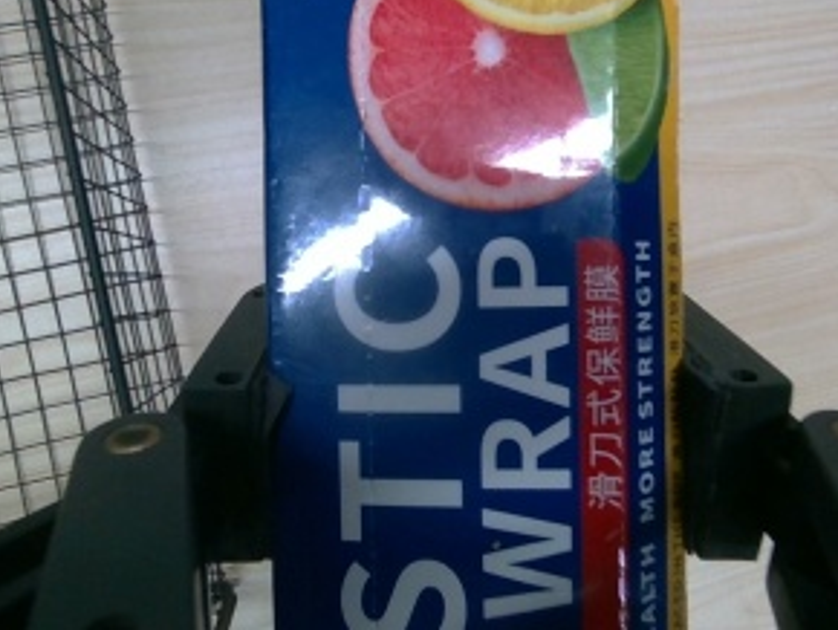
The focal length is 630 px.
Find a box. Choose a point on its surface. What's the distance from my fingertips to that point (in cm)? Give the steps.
Where the fingertips would meet: pixel (452, 325), depth ≈ 11.4 cm
Box: pixel (472, 226), depth ≈ 6.5 cm
Ahead = object depth − fingertip depth = 6.5 − 11.4 = -4.9 cm
Right of the fingertips ≈ -0.2 cm
Down from the fingertips ≈ -1.3 cm
Straight-line distance = √(ahead² + right² + down²) = √((-4.9)² + (-0.2)² + (-1.3)²) = 5.1 cm
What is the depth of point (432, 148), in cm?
6.5
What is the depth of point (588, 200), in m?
0.064
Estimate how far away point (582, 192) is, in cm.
6.4
